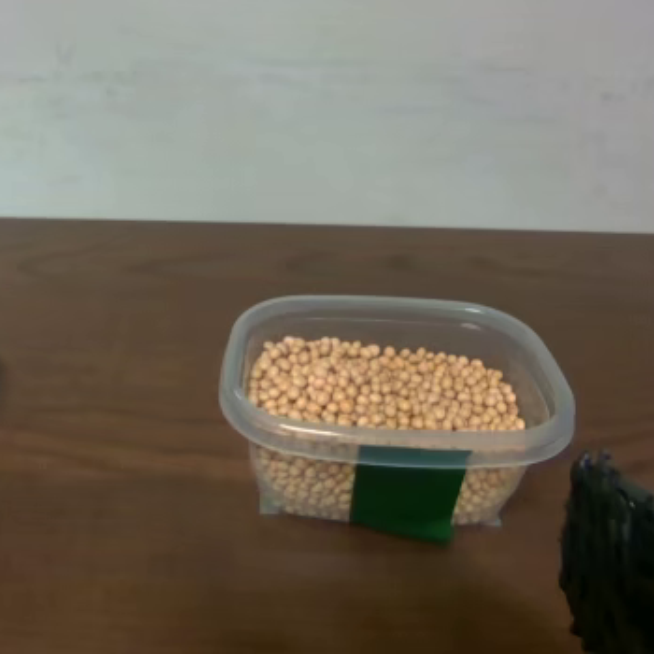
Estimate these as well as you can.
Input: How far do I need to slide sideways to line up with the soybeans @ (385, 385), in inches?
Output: Right: 2.6 in
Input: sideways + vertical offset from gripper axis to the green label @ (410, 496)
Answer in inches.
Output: Right: 2.8 in; down: 4.5 in
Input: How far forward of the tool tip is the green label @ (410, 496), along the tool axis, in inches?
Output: Around 5.6 in
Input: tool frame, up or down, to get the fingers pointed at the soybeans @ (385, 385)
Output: Down
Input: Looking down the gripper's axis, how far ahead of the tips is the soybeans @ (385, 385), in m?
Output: Around 0.190 m
